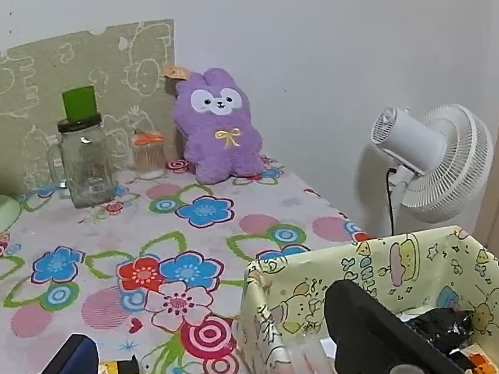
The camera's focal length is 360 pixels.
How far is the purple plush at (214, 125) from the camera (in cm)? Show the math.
Actual size ≈ 11.9 cm
Edges: (183, 134), (249, 117)
Size in pixels = sqrt((249 - 183)^2 + (134 - 117)^2) = 68 px
Depth = focal length * actual size / size in pixels = 360 * 11.9 / 68 = 63.0 cm
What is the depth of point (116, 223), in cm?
49.3
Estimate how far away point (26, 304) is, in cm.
35.0
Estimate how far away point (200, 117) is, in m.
0.577
